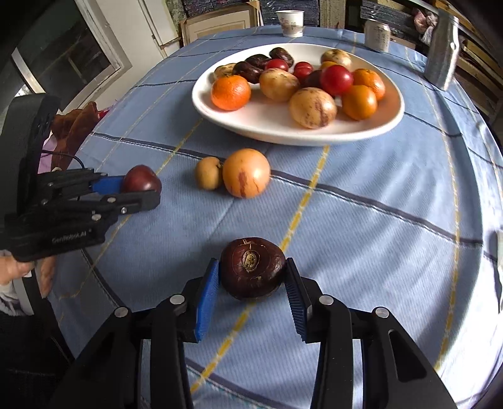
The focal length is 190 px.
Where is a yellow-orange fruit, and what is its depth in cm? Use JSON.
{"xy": [246, 173], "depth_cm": 13.9}
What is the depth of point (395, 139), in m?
0.16
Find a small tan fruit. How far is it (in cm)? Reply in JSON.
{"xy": [207, 173], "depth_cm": 15.1}
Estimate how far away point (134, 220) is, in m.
0.17
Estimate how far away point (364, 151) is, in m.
0.16
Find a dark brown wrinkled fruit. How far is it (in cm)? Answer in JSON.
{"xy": [253, 267], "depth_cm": 11.3}
